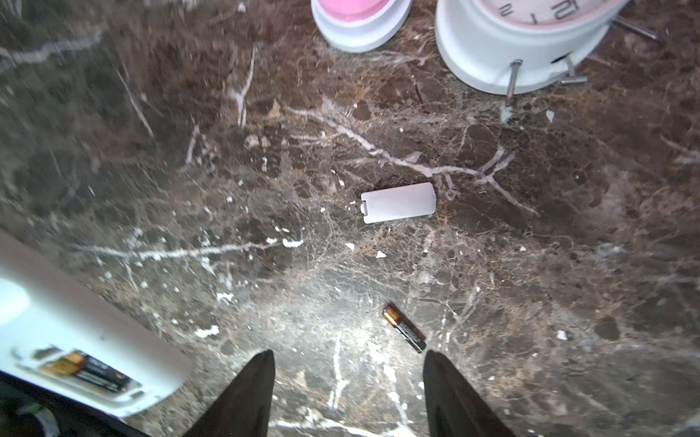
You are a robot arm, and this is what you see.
(1) After swapping the positions of the remote control and the loose battery at (404, 327) in an editor, which side of the remote control is the loose battery at (404, 327) on, right or left?
Solution: left
(2) Someone sees this photo reflected in a mirror. Which half, right or left, should they look at to find the remote control?
Solution: right
(3) If the loose battery at (404, 327) were moved to exactly where the loaded battery at (85, 369) is, would it look smaller in the photo?
Solution: no
(4) Suppose a light puff of air blows the loose battery at (404, 327) slightly toward the camera's right. Do the loose battery at (404, 327) and the loaded battery at (85, 369) end up further apart or closer together?
Solution: further apart
